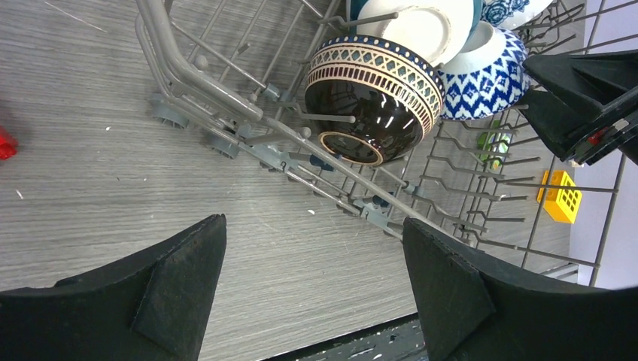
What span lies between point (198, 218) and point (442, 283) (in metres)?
0.230

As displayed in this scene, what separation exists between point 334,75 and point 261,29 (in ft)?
0.401

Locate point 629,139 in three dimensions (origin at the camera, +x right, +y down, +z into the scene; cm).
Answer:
(25.2, -3.5, 26.1)

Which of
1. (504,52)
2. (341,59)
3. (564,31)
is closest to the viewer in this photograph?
(341,59)

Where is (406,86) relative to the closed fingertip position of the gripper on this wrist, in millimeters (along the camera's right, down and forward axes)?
(60, -80, 62)

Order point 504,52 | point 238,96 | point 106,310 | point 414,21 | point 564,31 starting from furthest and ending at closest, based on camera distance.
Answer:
point 564,31 > point 504,52 > point 414,21 > point 238,96 > point 106,310

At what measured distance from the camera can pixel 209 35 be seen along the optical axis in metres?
0.276

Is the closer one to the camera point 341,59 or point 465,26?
point 341,59

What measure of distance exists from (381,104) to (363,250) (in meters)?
0.215

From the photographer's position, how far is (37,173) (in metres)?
0.221

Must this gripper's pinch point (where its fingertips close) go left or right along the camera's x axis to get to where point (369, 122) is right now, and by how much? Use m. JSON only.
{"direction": "right", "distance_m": 0.037}

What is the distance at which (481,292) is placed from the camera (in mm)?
76

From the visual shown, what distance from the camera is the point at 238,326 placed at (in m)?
0.306

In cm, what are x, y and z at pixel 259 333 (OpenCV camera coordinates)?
(-5.8, 14.8, 31.7)

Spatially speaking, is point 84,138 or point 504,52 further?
point 504,52

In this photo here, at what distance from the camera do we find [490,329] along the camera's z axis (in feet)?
0.239

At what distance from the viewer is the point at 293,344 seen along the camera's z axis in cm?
33.9

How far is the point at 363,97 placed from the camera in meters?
0.214

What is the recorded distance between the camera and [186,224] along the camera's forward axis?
0.905 ft

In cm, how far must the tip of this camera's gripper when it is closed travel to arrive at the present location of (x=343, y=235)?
22.3

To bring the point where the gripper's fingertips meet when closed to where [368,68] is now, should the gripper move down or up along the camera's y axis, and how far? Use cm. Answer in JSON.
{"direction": "up", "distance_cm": 9.2}

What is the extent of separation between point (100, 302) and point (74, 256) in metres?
0.221

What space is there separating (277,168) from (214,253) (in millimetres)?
112

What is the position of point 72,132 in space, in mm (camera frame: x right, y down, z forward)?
(-176, -36, 230)

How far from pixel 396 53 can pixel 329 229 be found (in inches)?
7.94

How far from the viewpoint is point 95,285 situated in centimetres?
6.8

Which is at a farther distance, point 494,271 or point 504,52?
point 504,52
